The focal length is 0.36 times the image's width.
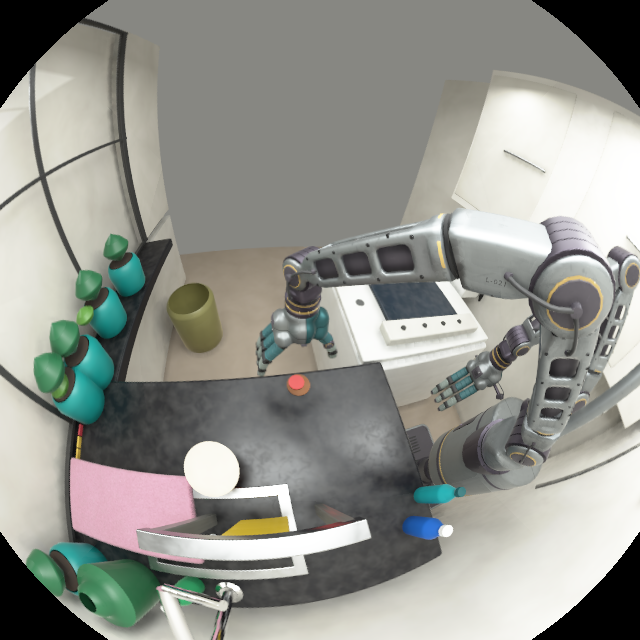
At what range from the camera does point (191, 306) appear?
1.933 metres

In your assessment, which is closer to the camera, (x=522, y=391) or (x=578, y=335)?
(x=578, y=335)

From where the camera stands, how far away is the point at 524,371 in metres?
1.145

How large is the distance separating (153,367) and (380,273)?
189.8 centimetres

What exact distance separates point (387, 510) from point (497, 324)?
151.7 centimetres

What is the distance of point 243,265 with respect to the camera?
273.6cm

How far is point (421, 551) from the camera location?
1.513ft

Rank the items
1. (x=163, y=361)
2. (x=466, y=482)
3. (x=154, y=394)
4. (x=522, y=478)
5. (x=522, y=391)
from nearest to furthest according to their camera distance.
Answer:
(x=522, y=478), (x=466, y=482), (x=154, y=394), (x=522, y=391), (x=163, y=361)

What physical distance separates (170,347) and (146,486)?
163.8cm

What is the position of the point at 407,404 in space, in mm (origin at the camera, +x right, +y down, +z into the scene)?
(767, 741, 1835)

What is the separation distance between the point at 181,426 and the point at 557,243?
1019mm

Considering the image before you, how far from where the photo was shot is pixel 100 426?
1.842ft

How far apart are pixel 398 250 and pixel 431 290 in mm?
1290

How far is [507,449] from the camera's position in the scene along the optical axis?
0.376m

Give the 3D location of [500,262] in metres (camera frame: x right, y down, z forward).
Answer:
(0.180, -0.057, 0.177)

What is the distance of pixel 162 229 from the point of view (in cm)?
169.5

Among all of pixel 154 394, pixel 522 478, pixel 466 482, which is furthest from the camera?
pixel 154 394

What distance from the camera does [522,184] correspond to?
0.749 meters

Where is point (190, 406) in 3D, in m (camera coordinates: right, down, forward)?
(-0.484, 0.323, 0.729)

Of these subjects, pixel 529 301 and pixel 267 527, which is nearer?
pixel 529 301

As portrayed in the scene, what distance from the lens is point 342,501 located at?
59.6 centimetres

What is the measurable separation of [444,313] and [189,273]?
274.9 cm
